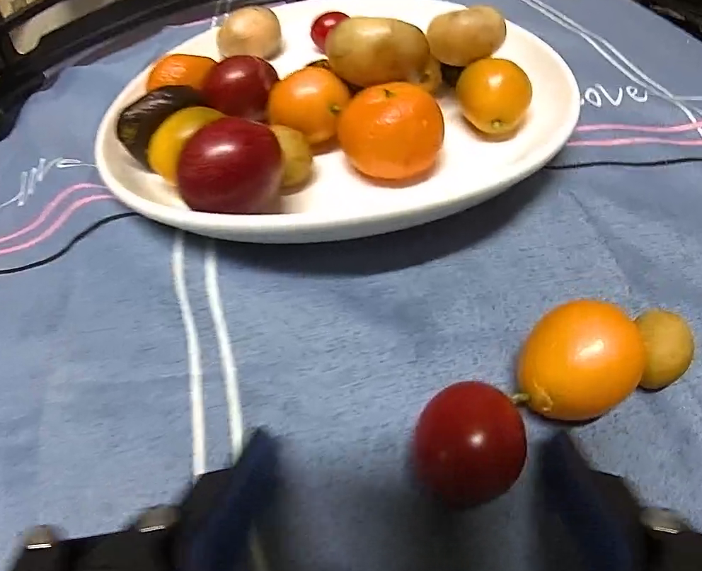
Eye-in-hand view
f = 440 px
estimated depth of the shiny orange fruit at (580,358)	10.2 centimeters
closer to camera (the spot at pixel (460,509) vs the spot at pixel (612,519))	The spot at pixel (612,519)
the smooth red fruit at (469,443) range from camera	9.4 centimeters
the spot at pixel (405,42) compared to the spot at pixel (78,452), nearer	The spot at pixel (78,452)
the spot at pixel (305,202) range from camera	18.0 centimeters
